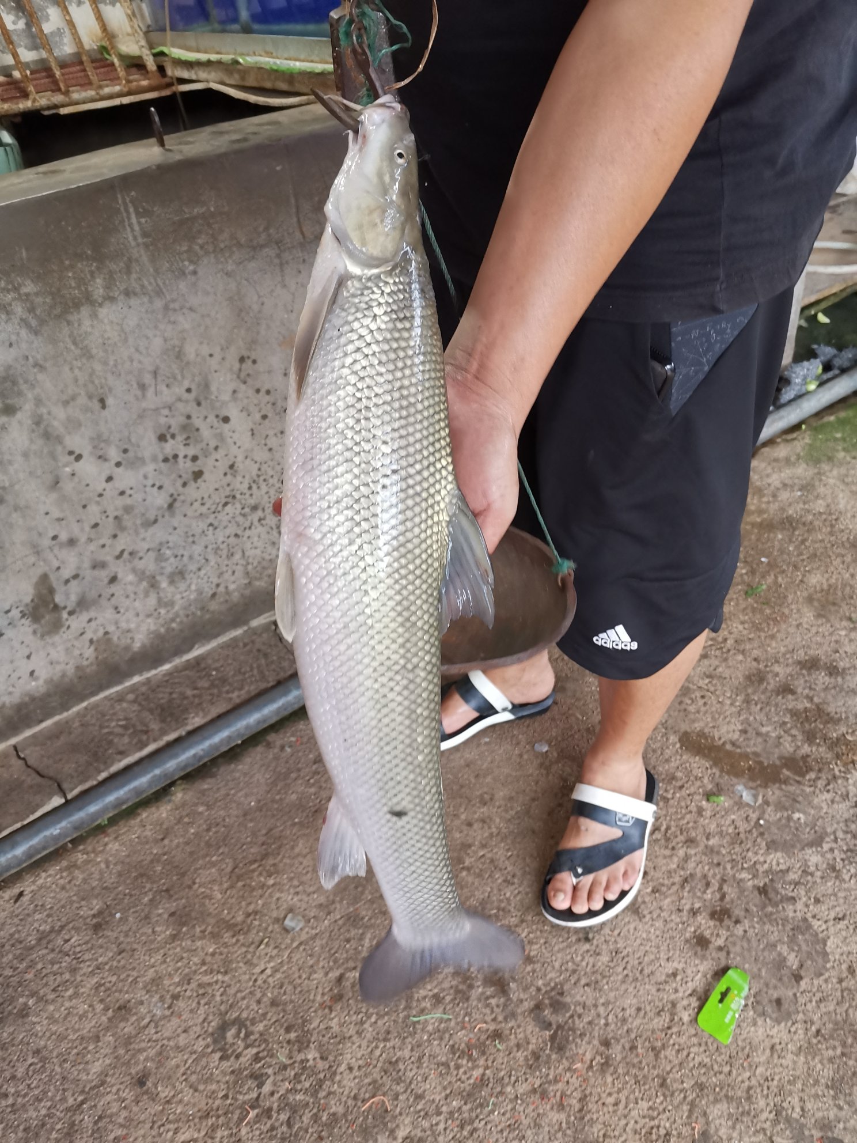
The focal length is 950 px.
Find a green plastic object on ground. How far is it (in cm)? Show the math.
Position in the image: (724, 1006)
Opposite edges: (712, 1034), (739, 968)
Size in the image = √((739 - 712)² + (1034 - 968)²) = 71 px
Real size ≈ 8.2 cm
Depth = focal length × real size / size in the image = 950 × 8.2 / 71 = 109.7 cm
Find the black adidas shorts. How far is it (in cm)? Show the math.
Position in the image: (649, 476)
Opposite edges: (608, 678), (683, 321)
Size in the image = √((683 - 608)² + (678 - 321)²) = 365 px
Real size ≈ 36.4 cm
Depth = focal length × real size / size in the image = 950 × 36.4 / 365 = 94.7 cm
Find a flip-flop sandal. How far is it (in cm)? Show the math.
Position in the image: (606, 851)
Opposite edges: (566, 927), (647, 771)
Size in the image = √((647 - 566)² + (927 - 771)²) = 176 px
Real size ≈ 22.3 cm
Depth = focal length × real size / size in the image = 950 × 22.3 / 176 = 120.4 cm
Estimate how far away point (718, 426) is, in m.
0.917
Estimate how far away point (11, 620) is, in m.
1.272
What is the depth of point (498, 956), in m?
1.001
